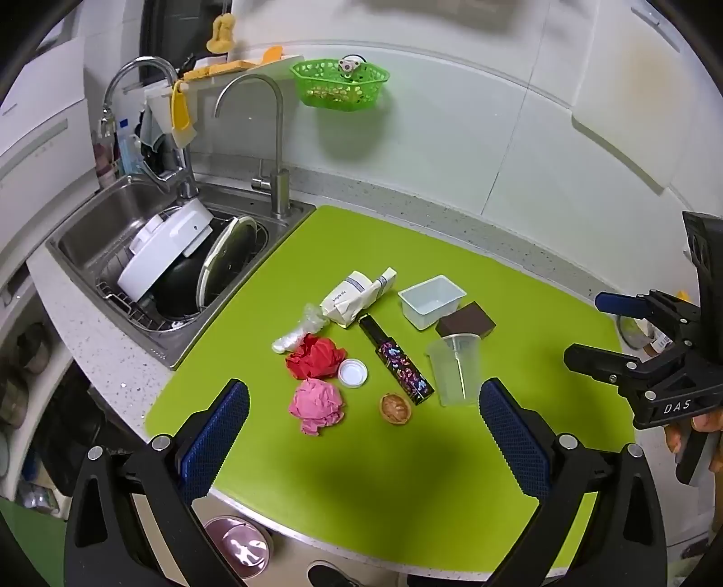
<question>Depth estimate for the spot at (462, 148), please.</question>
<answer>around 40.0 centimeters</answer>
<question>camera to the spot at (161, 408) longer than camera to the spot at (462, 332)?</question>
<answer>no</answer>
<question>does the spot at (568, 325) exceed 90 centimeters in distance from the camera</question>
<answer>no</answer>
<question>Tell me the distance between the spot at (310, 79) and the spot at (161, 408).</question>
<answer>around 46.9 centimeters</answer>
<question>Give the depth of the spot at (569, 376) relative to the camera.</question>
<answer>around 33.9 centimeters</answer>
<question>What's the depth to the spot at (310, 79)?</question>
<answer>around 29.5 centimeters</answer>
